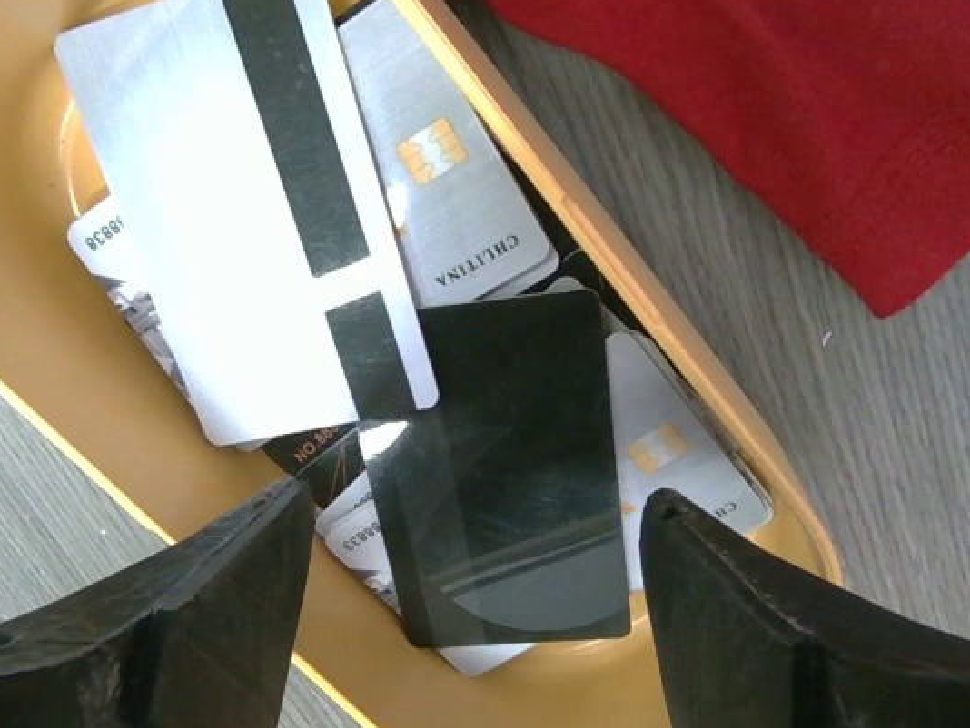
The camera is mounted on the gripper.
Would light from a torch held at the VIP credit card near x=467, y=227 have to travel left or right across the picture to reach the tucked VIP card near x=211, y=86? left
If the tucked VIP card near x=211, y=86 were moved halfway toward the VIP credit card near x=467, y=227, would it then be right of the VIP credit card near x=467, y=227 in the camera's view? no
